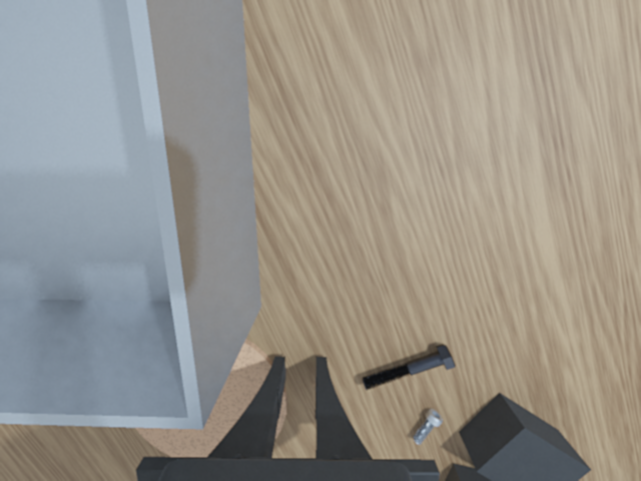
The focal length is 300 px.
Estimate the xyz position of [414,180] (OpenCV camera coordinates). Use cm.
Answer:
(4.7, -3.0, 15.3)

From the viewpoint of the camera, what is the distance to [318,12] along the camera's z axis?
13.6 cm

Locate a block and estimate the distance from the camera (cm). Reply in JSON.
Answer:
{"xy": [519, 445], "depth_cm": 16.3}

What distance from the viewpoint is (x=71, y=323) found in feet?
0.493

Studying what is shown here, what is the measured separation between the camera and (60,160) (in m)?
0.154

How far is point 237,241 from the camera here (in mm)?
131

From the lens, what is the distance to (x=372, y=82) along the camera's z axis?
142mm

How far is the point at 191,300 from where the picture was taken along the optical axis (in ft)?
0.288

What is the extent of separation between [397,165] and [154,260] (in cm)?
13.9

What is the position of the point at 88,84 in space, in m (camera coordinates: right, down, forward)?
(-0.110, -0.074, 0.144)

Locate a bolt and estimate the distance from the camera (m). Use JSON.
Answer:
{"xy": [411, 368], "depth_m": 0.171}

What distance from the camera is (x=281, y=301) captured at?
0.570ft

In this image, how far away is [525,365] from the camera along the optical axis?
0.179m
